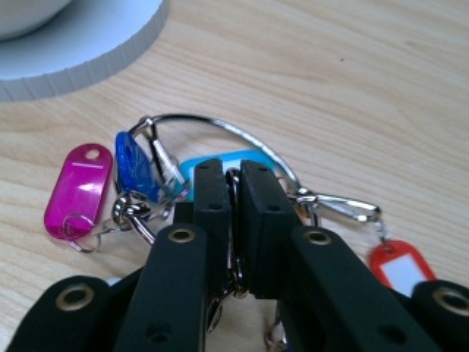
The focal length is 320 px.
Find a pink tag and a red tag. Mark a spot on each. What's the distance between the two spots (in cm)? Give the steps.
Pink tag: pixel (78, 191), depth ≈ 13.3 cm
Red tag: pixel (402, 267), depth ≈ 12.5 cm
Offset in the image plane ≈ 13.4 cm
Depth offset = 13.3 - 12.5 = 0.8 cm
Total distance = √(offset in the image plane² + depth offset²) = √(13.4² + 0.8²) = 13.4 cm
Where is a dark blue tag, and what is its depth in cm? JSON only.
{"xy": [132, 167], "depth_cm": 12.1}
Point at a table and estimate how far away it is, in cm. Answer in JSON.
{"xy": [408, 88], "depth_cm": 18.9}
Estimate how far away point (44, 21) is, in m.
0.16
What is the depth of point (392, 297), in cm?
5.4
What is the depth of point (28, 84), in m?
0.15
